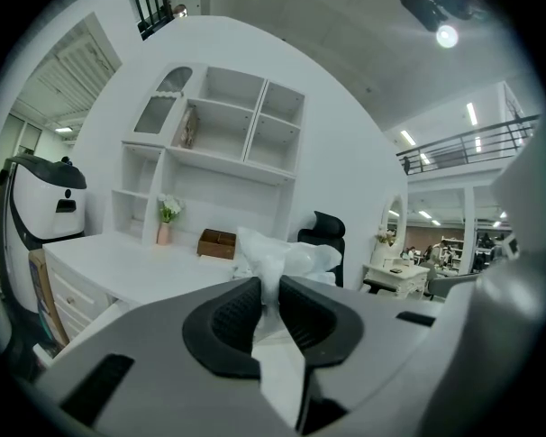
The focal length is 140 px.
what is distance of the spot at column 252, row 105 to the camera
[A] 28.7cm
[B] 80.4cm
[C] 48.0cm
[B] 80.4cm
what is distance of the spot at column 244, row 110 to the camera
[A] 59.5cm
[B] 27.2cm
[A] 59.5cm
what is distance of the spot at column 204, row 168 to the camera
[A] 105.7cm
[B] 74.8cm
[B] 74.8cm
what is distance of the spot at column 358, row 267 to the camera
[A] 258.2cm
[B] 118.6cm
[B] 118.6cm
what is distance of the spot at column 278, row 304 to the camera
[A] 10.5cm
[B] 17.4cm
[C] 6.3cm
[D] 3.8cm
[A] 10.5cm
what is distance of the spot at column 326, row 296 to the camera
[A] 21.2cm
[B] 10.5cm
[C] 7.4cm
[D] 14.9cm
[C] 7.4cm
